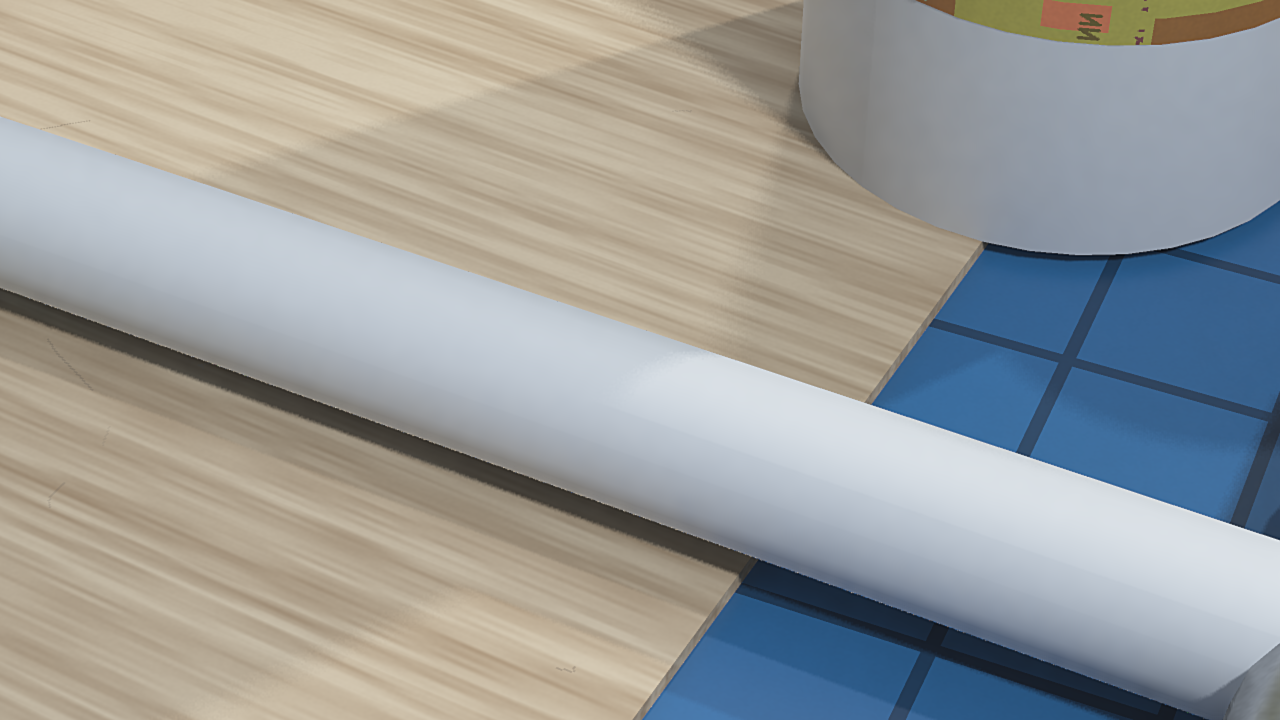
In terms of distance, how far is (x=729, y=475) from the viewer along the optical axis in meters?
0.35

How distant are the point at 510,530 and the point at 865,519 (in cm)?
5.4

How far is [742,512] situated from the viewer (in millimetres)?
351

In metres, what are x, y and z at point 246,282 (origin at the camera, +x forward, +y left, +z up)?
(0.375, 0.056, 0.011)

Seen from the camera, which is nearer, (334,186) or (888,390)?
(888,390)

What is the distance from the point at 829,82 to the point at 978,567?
0.379 ft

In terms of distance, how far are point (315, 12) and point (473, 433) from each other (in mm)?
128

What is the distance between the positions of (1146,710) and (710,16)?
0.17 m

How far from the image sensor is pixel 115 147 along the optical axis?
436 millimetres

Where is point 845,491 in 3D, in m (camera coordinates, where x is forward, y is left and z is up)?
(0.345, -0.027, -0.017)

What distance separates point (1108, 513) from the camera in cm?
33.8

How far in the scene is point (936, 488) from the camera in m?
0.34

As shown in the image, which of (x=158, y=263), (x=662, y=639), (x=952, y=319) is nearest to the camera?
(x=662, y=639)

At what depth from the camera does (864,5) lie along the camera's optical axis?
1.344 ft

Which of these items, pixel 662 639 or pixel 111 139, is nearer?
pixel 662 639

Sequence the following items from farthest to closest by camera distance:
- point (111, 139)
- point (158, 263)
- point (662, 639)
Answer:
1. point (111, 139)
2. point (158, 263)
3. point (662, 639)

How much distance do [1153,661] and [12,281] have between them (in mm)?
177

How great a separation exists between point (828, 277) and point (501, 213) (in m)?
0.05

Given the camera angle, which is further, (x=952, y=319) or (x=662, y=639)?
(x=952, y=319)

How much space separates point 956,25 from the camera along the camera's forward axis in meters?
0.40

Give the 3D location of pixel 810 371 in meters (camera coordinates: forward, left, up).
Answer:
(0.396, -0.026, -0.002)

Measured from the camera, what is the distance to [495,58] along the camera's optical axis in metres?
0.46

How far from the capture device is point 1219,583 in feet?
1.08
